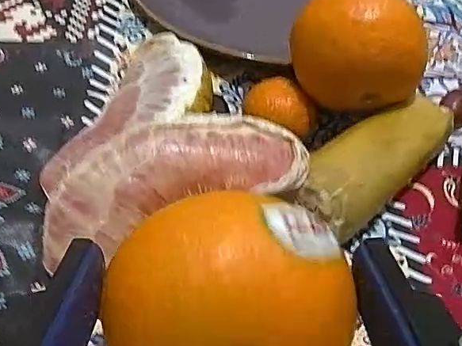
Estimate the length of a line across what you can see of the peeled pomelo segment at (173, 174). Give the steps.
Physical span ≈ 9.5 cm
Endpoints: (44, 224), (288, 130)
Apparent span = √((288 - 44)² + (224 - 130)²) = 261 px
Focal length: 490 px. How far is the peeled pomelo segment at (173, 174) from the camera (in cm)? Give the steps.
Depth = focal length × physical span / apparent span = 490 × 9.5 / 261 = 17.8 cm
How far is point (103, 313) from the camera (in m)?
0.099
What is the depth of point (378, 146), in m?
0.200
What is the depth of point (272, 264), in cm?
8.9
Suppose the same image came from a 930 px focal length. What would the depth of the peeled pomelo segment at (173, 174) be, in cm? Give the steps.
Depth = focal length × physical span / apparent span = 930 × 9.5 / 261 = 33.9 cm
